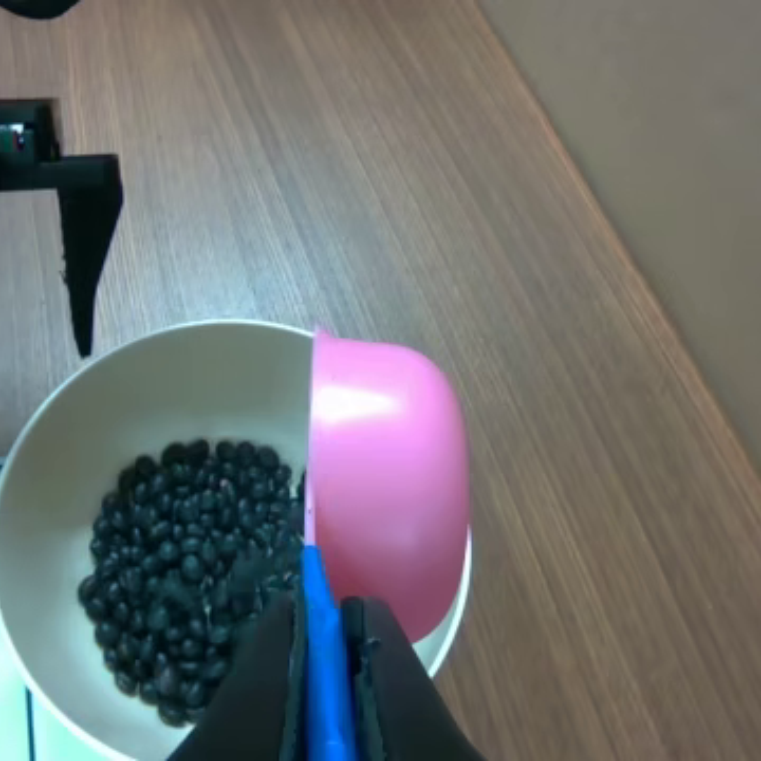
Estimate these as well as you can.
- Test item: indicate whether the round glossy white bowl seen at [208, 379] is located left or right of the gripper. Tell me briefly.
- left
- Test item: indicate whether the pink scoop is located left or right of the gripper. Tell me briefly.
- right
- What distance along the pointing axis separates the jaws from the round glossy white bowl? Tell me briefly.
- 20.0 centimetres forward.
- how far forward along the tool axis is the pink scoop relative to the finger tips
Tell me briefly.
- About 3.7 centimetres, forward only.
